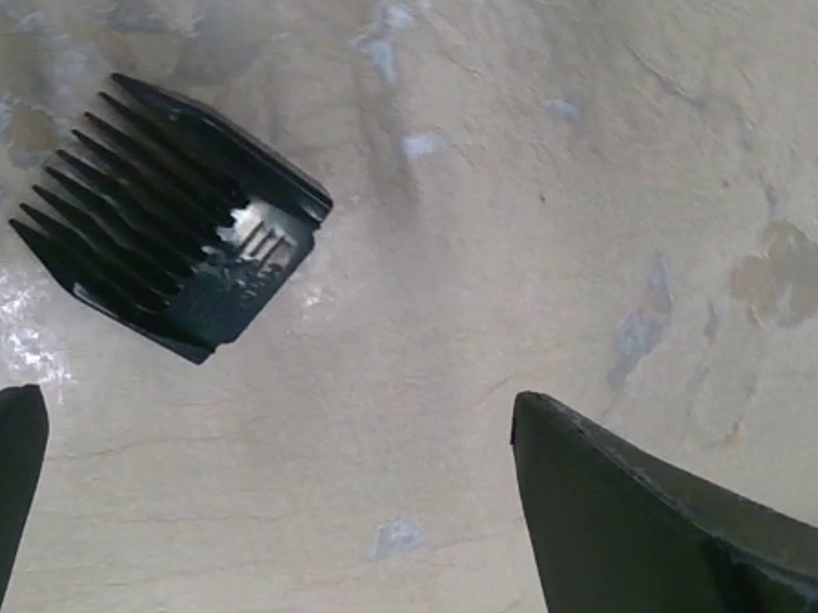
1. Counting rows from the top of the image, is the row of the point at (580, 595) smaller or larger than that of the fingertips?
larger
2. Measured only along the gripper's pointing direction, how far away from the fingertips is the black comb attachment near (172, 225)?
about 1.4in
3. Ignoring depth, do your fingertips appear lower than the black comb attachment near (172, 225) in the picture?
yes
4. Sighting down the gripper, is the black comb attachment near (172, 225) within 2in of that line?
yes
